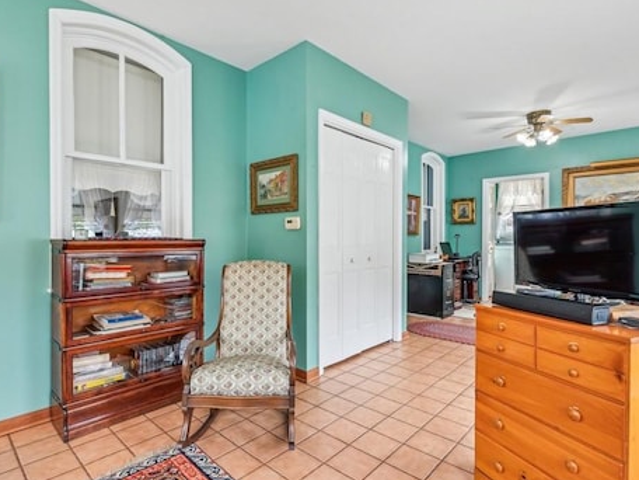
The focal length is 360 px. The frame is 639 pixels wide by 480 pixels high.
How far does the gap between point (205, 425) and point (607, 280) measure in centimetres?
236

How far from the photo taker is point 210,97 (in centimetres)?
324

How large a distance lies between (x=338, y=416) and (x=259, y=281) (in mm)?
1119

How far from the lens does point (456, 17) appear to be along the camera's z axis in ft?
9.05

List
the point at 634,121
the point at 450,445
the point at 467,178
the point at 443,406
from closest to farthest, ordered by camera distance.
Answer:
the point at 450,445, the point at 443,406, the point at 634,121, the point at 467,178

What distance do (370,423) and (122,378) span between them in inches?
69.1

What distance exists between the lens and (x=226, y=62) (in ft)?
11.1

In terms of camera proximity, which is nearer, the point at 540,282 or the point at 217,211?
the point at 540,282

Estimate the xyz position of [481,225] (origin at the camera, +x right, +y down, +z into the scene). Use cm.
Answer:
(307, -28, 704)

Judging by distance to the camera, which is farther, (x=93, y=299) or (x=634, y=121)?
(x=634, y=121)

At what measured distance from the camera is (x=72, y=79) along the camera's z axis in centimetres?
247

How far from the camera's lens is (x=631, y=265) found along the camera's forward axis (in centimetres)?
149

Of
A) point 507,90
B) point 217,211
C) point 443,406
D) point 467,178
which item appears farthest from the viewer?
point 467,178

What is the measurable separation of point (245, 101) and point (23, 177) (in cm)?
205

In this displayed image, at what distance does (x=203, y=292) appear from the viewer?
9.70ft

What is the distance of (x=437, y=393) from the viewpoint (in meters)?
2.95

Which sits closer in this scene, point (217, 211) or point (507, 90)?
point (217, 211)

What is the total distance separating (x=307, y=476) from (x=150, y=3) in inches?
127

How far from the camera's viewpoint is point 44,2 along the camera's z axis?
2269 mm

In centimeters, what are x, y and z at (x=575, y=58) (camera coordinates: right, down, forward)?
(233, -167, 342)

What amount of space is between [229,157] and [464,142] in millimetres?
4685

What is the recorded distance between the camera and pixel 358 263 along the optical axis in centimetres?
373

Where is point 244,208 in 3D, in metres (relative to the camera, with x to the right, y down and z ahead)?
(-0.77, -0.32, 3.53)
